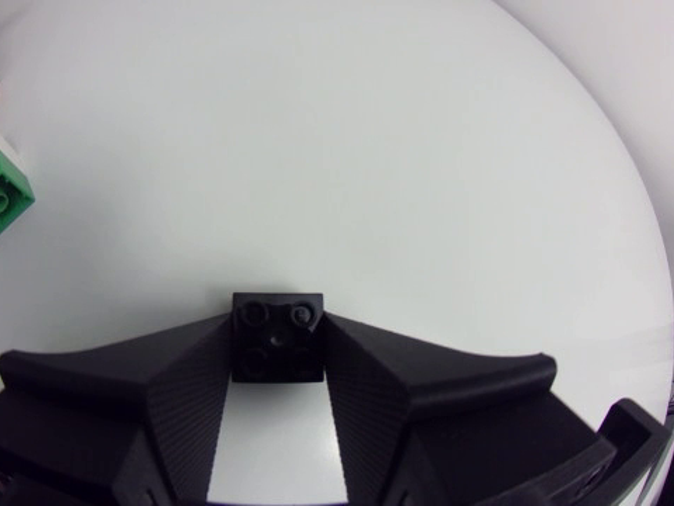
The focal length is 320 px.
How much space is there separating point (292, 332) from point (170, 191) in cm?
8.0

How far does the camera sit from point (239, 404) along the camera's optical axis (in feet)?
0.364

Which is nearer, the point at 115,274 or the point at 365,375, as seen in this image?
the point at 365,375

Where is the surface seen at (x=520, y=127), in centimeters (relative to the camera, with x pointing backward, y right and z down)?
(-21.9, 15.6, -9.9)

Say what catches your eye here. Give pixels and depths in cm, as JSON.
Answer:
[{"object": "black brick", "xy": [278, 338], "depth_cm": 10.8}]

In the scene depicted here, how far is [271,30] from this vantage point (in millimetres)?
168

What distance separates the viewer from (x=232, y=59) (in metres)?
0.152

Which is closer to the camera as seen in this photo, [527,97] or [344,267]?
[344,267]

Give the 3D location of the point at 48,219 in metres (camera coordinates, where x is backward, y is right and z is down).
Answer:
(-0.100, -0.129, -0.014)

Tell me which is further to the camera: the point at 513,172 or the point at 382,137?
the point at 513,172

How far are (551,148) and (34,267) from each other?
369 mm

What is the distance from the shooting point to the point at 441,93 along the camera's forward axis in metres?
0.195

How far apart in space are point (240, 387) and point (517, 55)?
40.5cm

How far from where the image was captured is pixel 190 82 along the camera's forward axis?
0.460ft

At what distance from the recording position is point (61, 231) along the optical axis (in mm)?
102

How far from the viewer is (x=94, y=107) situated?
0.393 ft

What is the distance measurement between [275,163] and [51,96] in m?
0.146

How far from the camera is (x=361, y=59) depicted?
0.181 meters
